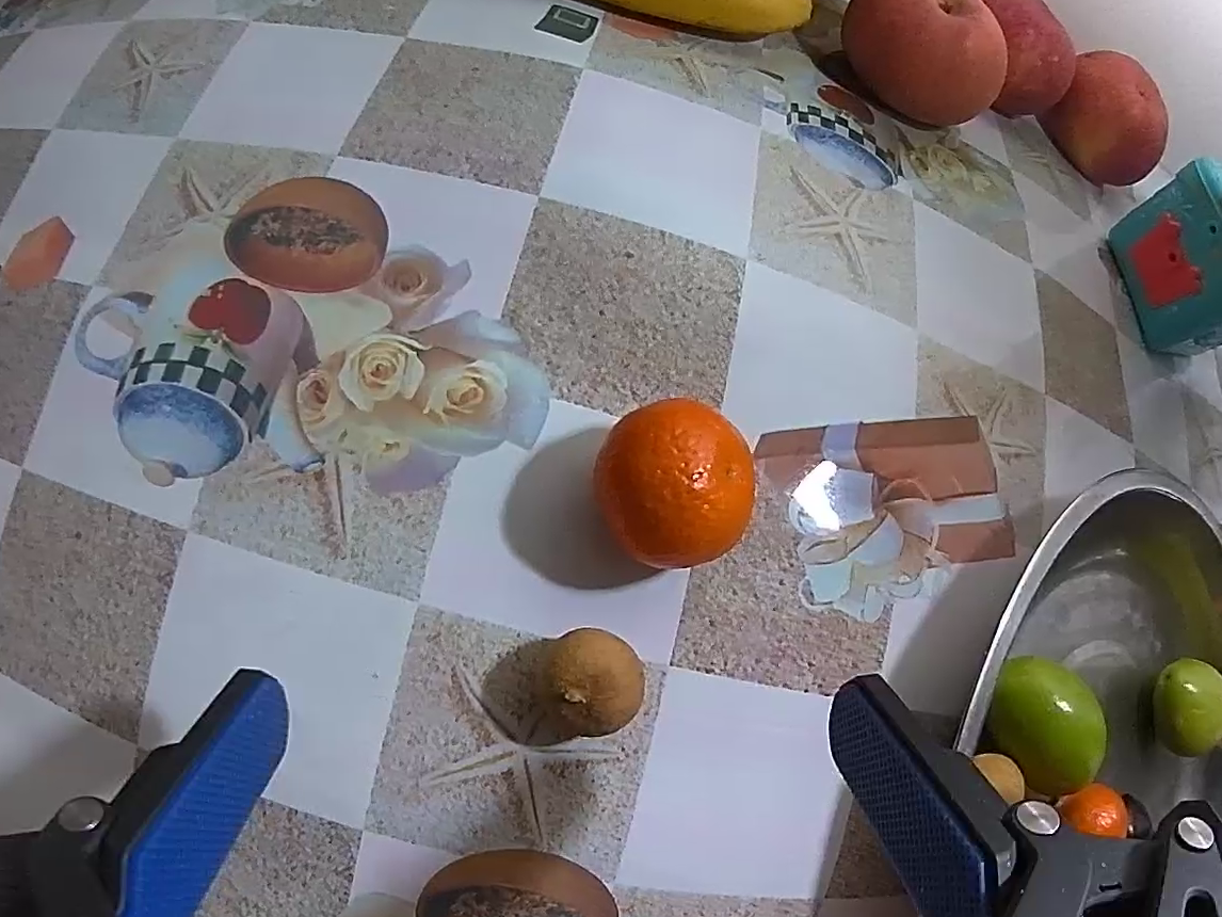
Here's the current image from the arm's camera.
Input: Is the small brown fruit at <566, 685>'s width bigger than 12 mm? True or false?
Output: True
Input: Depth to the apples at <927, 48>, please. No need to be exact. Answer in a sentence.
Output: The z-distance from the camera to the apples at <927, 48> is 0.18 m.
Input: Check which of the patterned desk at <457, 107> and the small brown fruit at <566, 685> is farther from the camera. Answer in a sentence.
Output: Comparing the patterned desk at <457, 107> with the small brown fruit at <566, 685>, the object at greater depth is the patterned desk.
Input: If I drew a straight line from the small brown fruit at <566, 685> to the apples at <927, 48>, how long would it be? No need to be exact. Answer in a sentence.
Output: The small brown fruit at <566, 685> and the apples at <927, 48> are 0.26 m apart.
